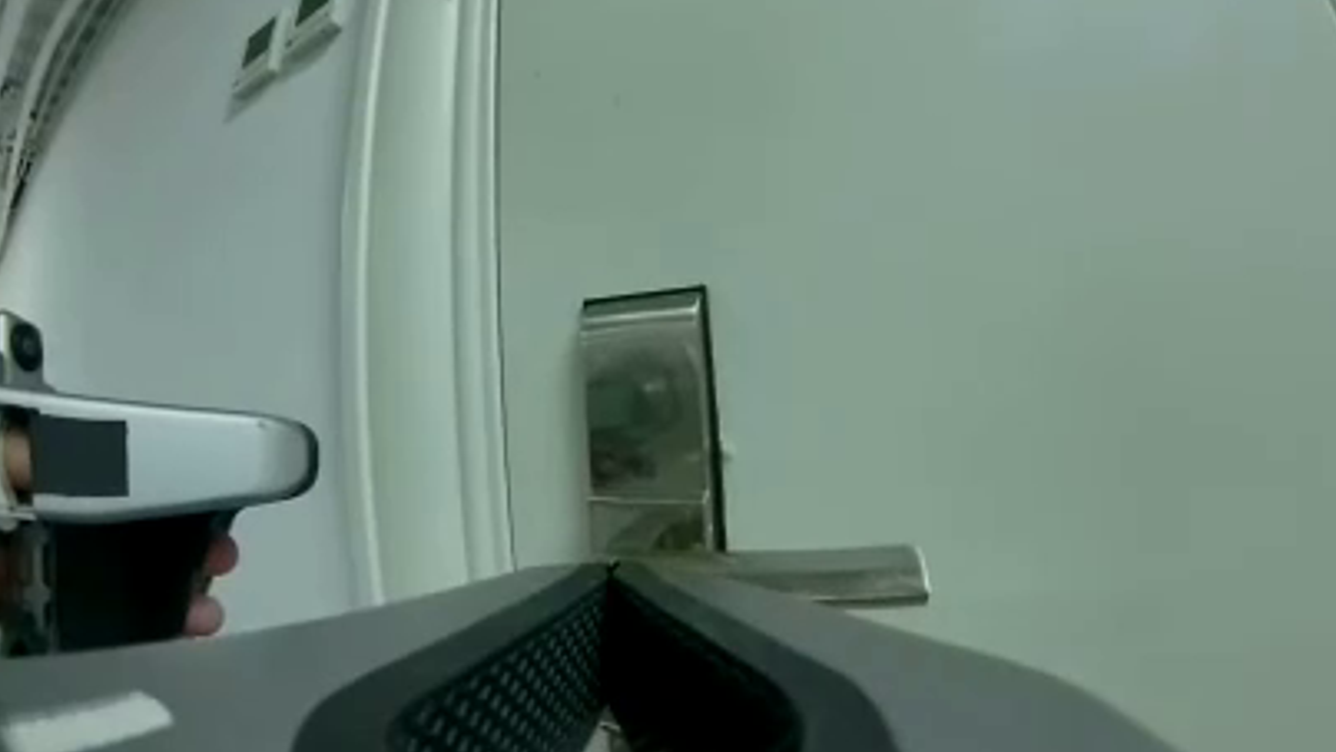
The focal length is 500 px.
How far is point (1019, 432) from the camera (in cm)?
17.7
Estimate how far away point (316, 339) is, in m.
0.363
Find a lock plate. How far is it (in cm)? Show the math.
Pixel: (648, 419)
Edges: (584, 427), (717, 419)
Apparent size = sqrt((717 - 584)**2 + (427 - 419)**2) = 133 px
True size ~ 6.8 cm
Depth = focal length * true size / apparent size = 500 * 6.8 / 133 = 25.6 cm
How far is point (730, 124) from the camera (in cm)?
24.4
